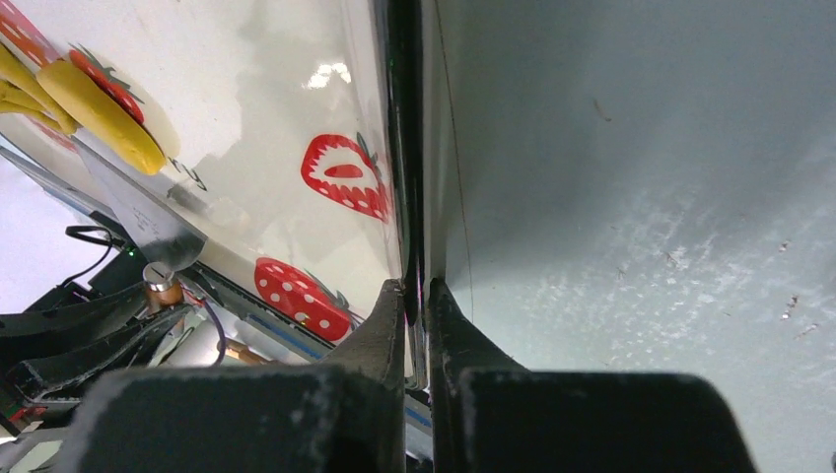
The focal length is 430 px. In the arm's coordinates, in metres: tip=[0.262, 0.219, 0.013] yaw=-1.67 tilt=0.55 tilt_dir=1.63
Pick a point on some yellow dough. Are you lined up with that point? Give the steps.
Yellow dough: at (71, 88)
Where the gripper would land: (422, 283)
Gap right in the image ≈ -0.142 m
Gap up in the image ≈ 0.037 m
Image right, in the arm's axes = (cos(yaw), sin(yaw)) = (cos(-1.67), sin(-1.67)) = (-0.099, -0.995)
Image up, in the arm's axes = (-sin(yaw), cos(yaw)) = (0.995, -0.099)
Move = gap right × image right + gap up × image up = -0.142 × (-0.099, -0.995) + 0.037 × (0.995, -0.099) = (0.051, 0.138) m
Goal = tip + move = (0.262, 0.219) + (0.051, 0.138) = (0.313, 0.357) m
Distance to move = √(0.051² + 0.138²) = 0.147 m
Lined up (within 0.02 m)? 0.147 ≥ 0.02, so no
